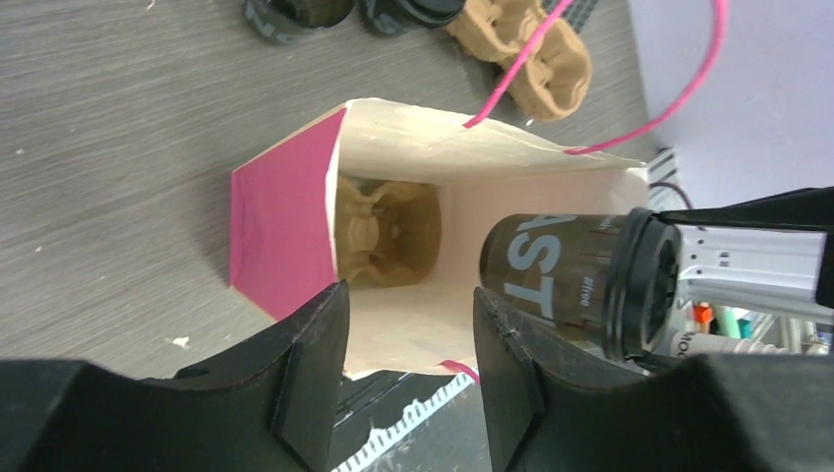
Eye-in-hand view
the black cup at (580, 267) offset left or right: Right 3.5 inches.
